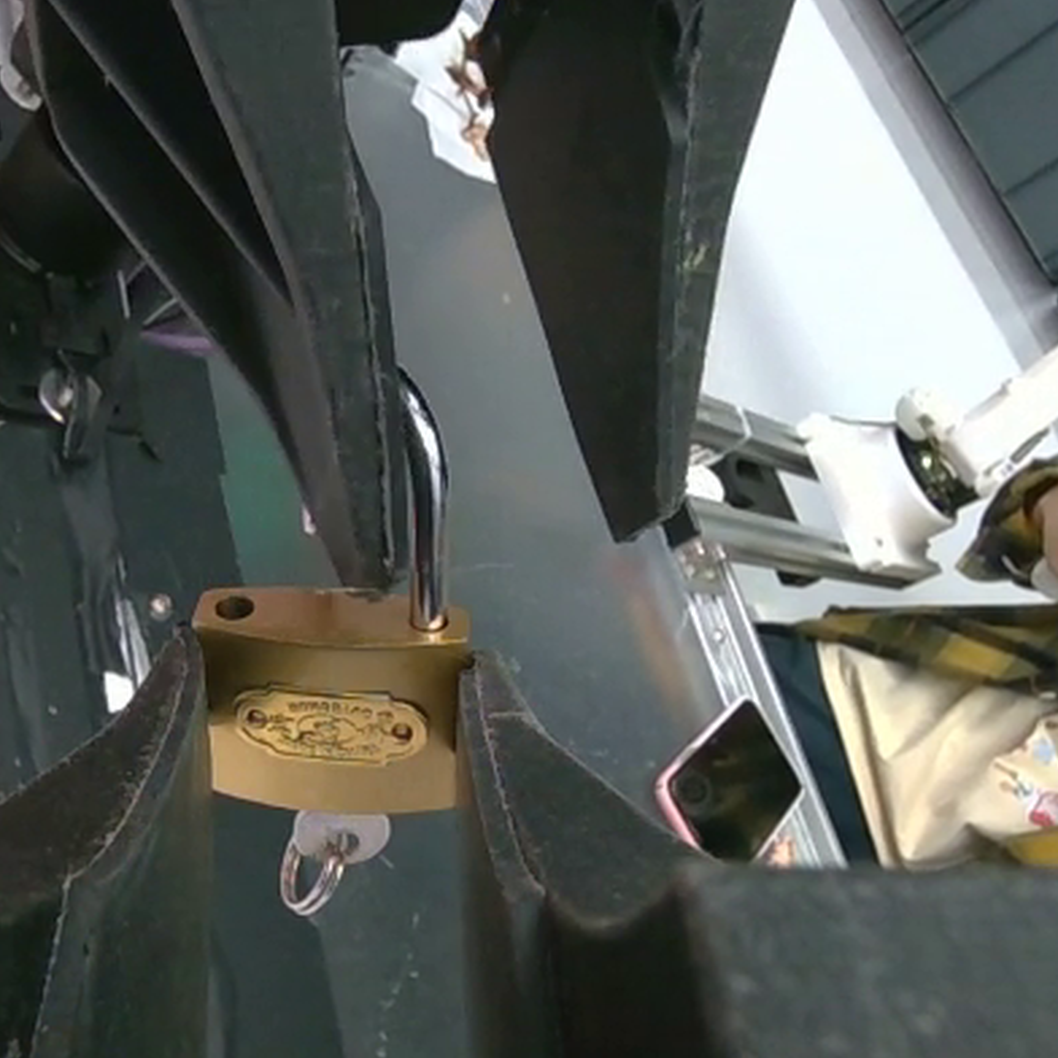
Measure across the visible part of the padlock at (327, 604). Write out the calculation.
True size ≈ 3.4 cm
Edge pixels: (195, 623), (444, 589)
Apparent size = √((444 - 195)² + (623 - 589)²) = 251 px
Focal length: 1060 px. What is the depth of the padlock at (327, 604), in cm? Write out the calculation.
Distance = focal length × true size / apparent size = 1060 × 3.4 / 251 = 14.4 cm
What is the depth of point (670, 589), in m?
0.739
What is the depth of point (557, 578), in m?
0.651
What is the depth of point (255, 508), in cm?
50.1
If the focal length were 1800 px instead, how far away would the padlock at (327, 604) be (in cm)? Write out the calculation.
Distance = focal length × true size / apparent size = 1800 × 3.4 / 251 = 24.4 cm
